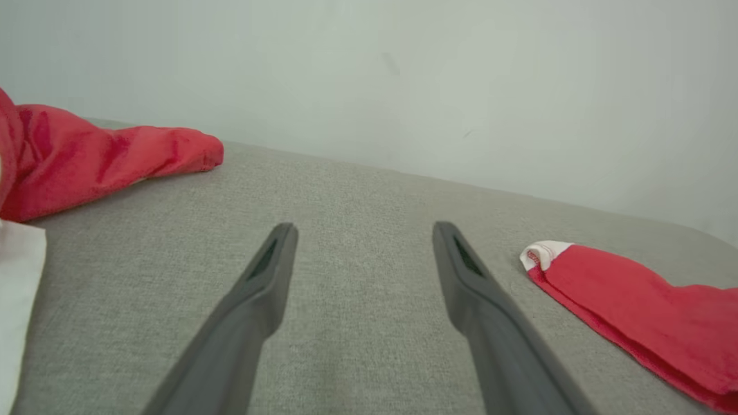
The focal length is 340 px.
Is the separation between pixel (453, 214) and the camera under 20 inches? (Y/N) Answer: Y
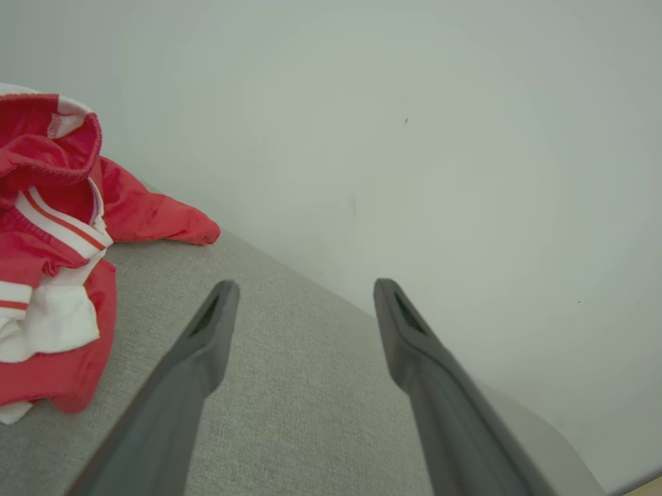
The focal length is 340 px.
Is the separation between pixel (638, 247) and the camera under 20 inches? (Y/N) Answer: N
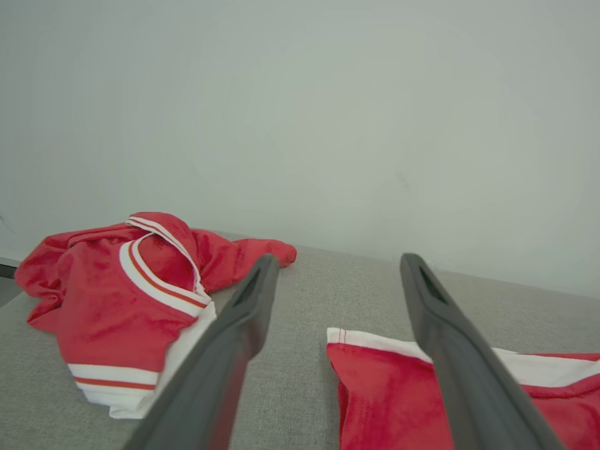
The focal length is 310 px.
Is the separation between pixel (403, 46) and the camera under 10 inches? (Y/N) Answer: N
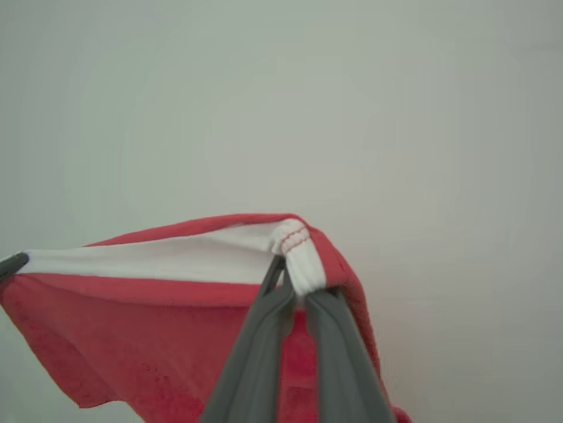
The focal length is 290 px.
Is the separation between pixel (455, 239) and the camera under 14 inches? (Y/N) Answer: Y
